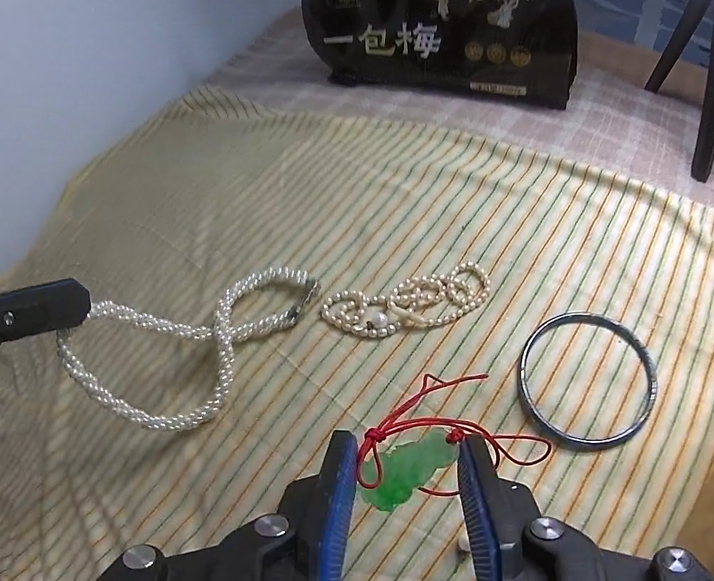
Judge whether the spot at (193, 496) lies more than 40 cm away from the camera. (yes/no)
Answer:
no
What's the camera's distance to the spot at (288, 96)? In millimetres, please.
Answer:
around 406 mm
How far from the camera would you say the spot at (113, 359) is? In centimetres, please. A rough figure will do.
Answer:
around 27 cm
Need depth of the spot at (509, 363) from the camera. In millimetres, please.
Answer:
around 199 mm
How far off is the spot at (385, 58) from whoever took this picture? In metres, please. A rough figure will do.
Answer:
around 0.36 m
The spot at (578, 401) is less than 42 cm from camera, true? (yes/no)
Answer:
yes
